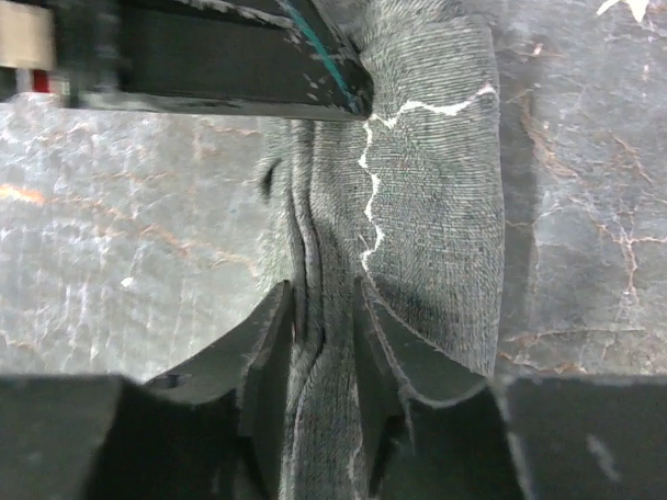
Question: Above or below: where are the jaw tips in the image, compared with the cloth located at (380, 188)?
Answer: below

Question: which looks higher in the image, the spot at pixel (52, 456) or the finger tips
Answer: the finger tips

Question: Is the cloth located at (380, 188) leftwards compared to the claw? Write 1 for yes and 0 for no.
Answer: 0

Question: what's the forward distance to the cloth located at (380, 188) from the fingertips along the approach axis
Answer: 1.1in

